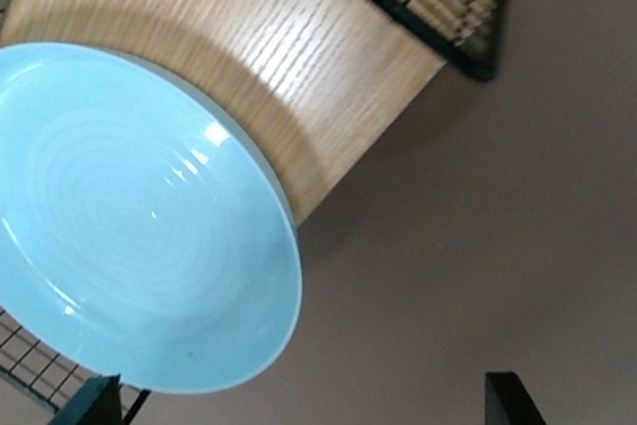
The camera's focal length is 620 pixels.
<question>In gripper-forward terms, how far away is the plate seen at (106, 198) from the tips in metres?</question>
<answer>0.132 m in the pointing direction.</answer>
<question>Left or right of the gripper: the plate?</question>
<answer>Easy: left.</answer>
